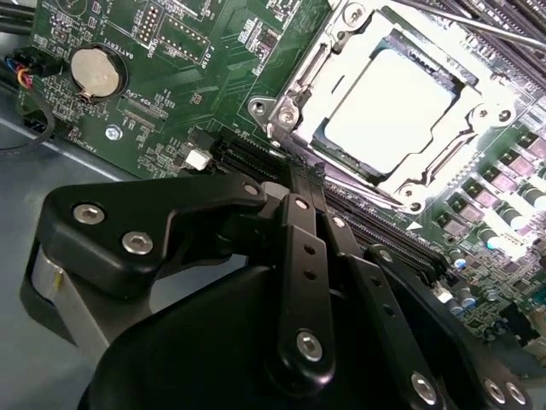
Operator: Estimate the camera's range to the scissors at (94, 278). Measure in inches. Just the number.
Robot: Not visible.
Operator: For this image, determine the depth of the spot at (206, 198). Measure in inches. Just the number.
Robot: 3.8
